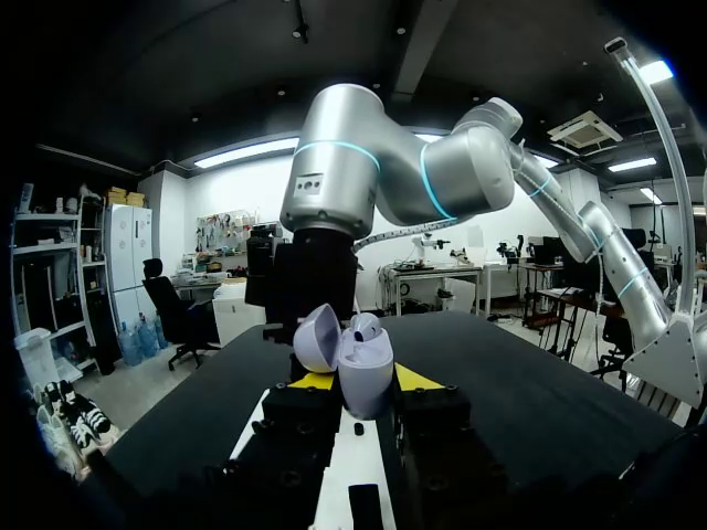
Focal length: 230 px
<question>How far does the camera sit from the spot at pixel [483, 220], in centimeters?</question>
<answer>307.8 centimeters</answer>
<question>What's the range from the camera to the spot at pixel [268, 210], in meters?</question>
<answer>2.930 meters</answer>
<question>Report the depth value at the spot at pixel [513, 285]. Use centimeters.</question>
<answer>326.5 centimeters</answer>
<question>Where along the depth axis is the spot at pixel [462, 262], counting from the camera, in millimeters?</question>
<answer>2470 millimeters</answer>
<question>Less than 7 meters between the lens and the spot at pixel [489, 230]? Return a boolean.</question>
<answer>true</answer>
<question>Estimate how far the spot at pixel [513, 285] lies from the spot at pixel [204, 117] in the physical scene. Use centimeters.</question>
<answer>538.7 centimeters</answer>
